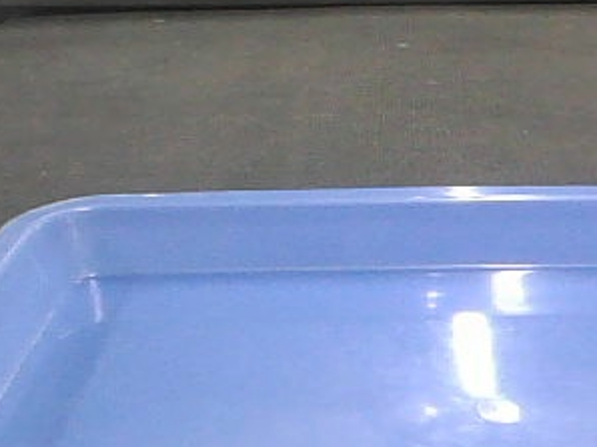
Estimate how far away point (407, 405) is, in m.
0.33
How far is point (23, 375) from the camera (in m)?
0.36
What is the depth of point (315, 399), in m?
0.34
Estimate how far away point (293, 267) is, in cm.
42.9
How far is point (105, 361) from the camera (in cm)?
36.3
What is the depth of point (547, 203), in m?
0.43
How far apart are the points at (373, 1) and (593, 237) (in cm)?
61.9
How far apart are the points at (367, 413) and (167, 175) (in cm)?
27.4
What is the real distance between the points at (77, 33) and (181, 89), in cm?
26.6
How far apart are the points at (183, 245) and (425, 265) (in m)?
0.11
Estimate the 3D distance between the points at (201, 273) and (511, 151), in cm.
23.3
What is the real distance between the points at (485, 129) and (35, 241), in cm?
31.5
